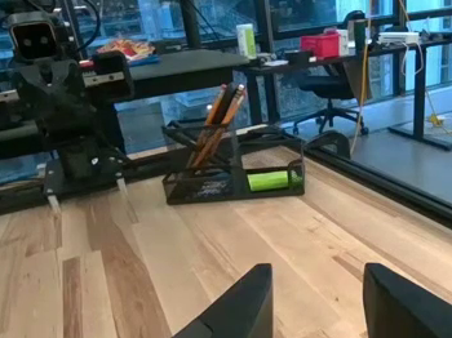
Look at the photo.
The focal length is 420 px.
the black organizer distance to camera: 24.3 in.
